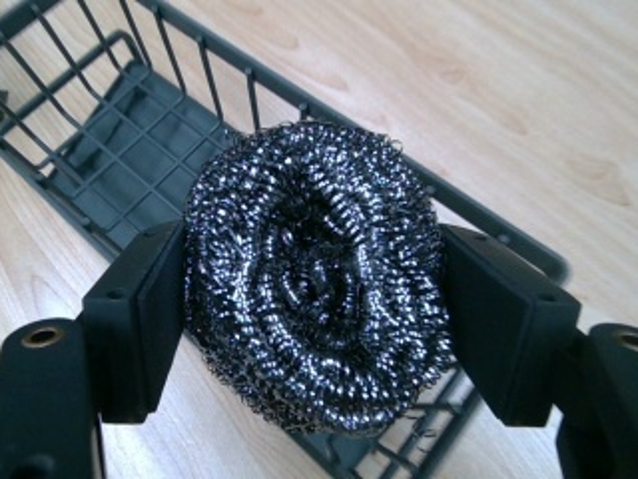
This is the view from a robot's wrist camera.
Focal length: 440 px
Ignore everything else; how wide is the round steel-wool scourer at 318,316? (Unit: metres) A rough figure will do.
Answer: Roughly 0.05 metres
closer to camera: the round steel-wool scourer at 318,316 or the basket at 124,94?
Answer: The round steel-wool scourer
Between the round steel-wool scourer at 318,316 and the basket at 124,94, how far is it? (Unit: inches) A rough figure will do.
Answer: Roughly 8 inches
